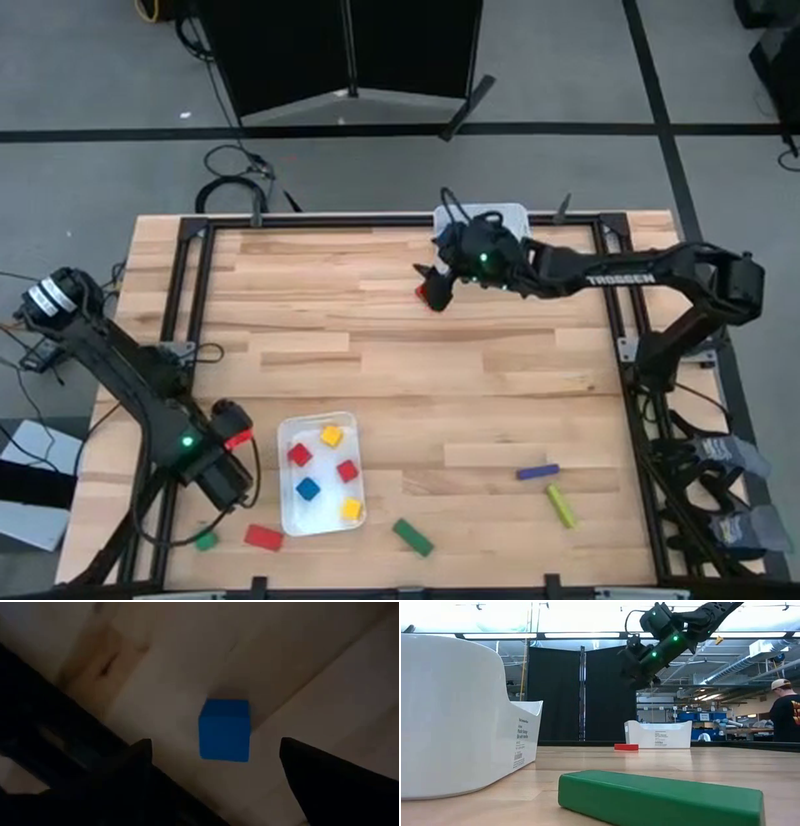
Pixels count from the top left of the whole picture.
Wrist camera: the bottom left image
fingers-to-blue cube @ (224,728) vertical offset, tool frame ... 0.2 inches up
the blue cube @ (224,728) along-axis distance ahead of gripper ... 0.4 inches
